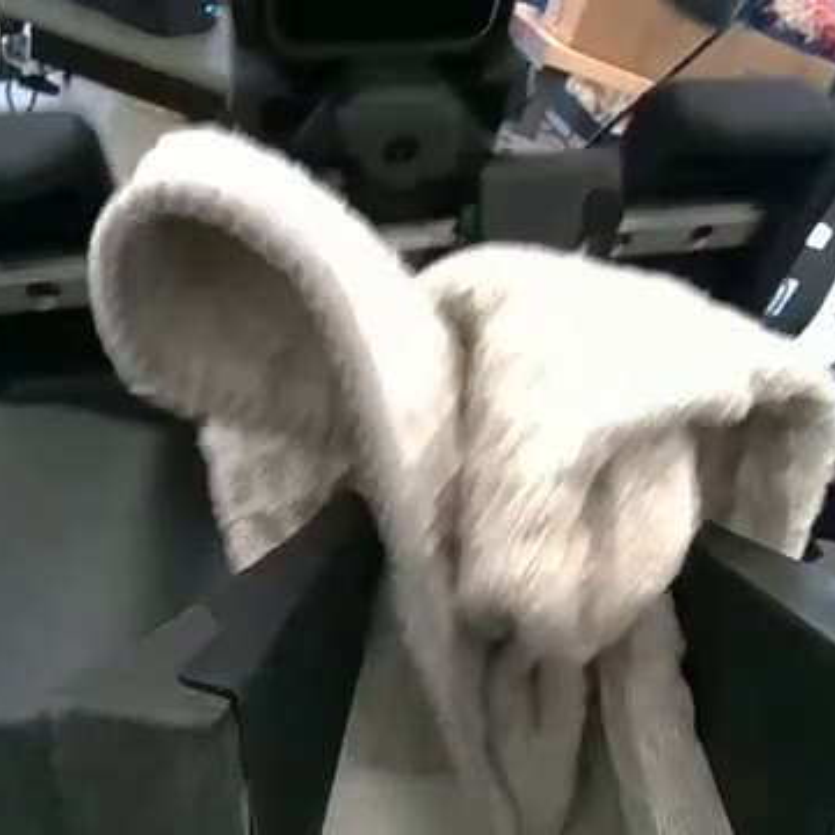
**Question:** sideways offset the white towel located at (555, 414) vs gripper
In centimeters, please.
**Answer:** 0.3 cm right

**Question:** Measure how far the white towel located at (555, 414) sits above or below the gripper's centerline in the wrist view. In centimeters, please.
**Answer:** 2.8 cm up

